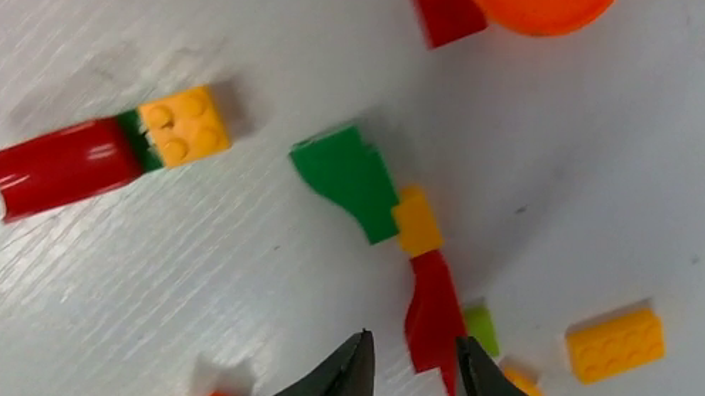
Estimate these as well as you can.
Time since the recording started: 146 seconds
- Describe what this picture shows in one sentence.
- Colorful toy building bricks in red, green, orange and yellow lie on a pale surface, with the dark tips of a gripper at the bottom edge.
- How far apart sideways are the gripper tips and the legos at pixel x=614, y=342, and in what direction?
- 6.7 cm right.
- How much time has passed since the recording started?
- 146 seconds have passed since the recording started.
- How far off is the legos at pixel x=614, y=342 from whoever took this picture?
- Somewhere near 18.8 cm.
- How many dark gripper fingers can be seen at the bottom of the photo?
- Two fingers
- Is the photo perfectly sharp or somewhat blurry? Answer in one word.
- Blurry
